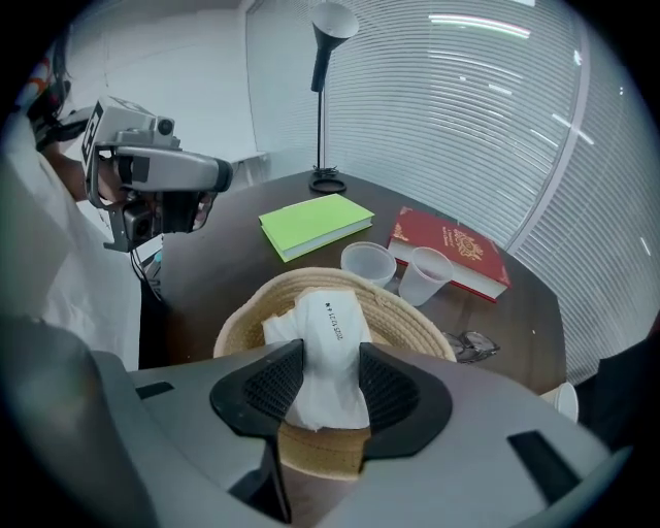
The tissue pack at [330, 331] is at a depth of 10.9 centimeters.
The spot at [277, 176] is at a depth of 131.6 centimeters.
The spot at [300, 201] is at a depth of 47.2 centimeters.
The spot at [270, 385] is at a depth of 6.7 centimeters.
The spot at [294, 370] is at a depth of 9.6 centimeters.
The spot at [262, 243] is at a depth of 32.6 centimeters.
